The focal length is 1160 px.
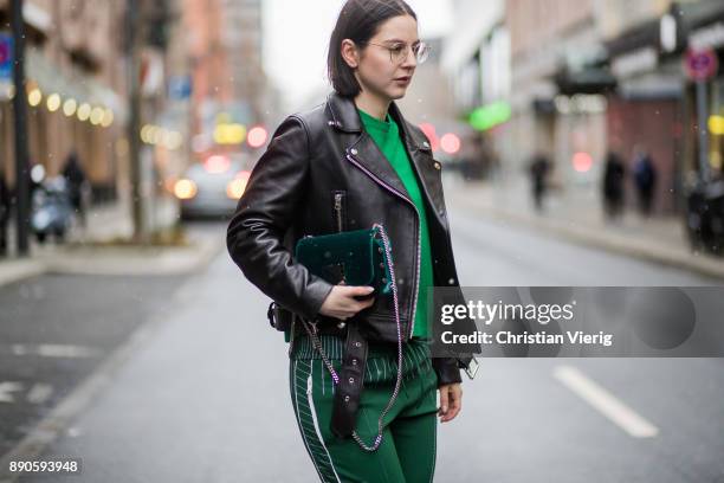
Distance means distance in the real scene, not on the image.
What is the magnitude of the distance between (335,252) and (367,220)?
111 mm

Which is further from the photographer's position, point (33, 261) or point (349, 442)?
point (33, 261)

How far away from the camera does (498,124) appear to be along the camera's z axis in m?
43.5

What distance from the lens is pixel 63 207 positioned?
20641 millimetres

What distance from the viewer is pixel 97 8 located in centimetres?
4166

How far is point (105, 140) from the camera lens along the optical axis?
4366cm

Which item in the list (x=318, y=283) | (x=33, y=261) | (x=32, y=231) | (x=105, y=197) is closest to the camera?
(x=318, y=283)

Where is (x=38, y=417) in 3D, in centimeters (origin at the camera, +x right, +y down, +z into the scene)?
(-186, 101, 664)

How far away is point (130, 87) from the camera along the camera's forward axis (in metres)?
19.5

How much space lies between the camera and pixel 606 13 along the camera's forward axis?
33219mm

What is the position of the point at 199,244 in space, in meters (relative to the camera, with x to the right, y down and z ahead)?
(-2.86, 0.05, 20.31)

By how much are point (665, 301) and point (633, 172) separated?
81.4ft

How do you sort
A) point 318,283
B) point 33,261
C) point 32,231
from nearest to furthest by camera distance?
point 318,283 → point 33,261 → point 32,231

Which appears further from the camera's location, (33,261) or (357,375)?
(33,261)

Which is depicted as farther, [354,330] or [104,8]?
[104,8]

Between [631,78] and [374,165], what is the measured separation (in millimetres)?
24062

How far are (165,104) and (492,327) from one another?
5697cm

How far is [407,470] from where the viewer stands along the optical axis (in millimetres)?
2781

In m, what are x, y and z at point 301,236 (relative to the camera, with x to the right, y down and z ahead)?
(-0.14, -0.01, 2.73)

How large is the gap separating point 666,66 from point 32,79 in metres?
13.4

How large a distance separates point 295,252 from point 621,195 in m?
24.5

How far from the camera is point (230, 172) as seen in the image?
90.7 feet

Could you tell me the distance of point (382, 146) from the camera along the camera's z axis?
108 inches
